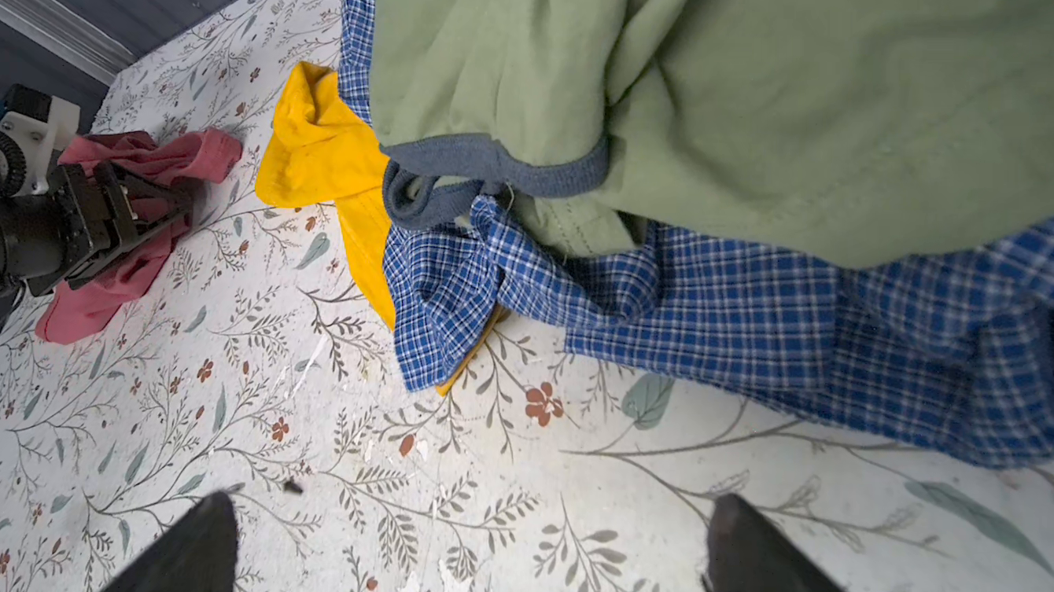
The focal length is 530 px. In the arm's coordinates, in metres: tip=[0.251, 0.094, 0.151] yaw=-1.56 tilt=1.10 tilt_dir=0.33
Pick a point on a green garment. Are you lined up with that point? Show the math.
Green garment: pixel (875, 96)
Going straight down, the gripper lands at: (667, 542)
Offset right in the image ≈ 0.089 m
Offset up in the image ≈ 0.080 m
Image right, in the arm's axes = (cos(yaw), sin(yaw)) = (cos(-1.56), sin(-1.56)) = (0.011, -1.000)
Image up, in the arm's axes = (-sin(yaw), cos(yaw)) = (1.000, 0.011)
Move = offset right * image right + offset up * image up = 0.089 * (0.011, -1.000) + 0.080 * (1.000, 0.011) = (0.081, -0.088) m
New position = tip + move = (0.251, 0.094) + (0.081, -0.088) = (0.332, 0.006) m
Distance to move = sqrt(0.081^2 + (-0.088)^2) = 0.120 m
Lined up (within 0.02 m)? 0.120 >= 0.02, so no
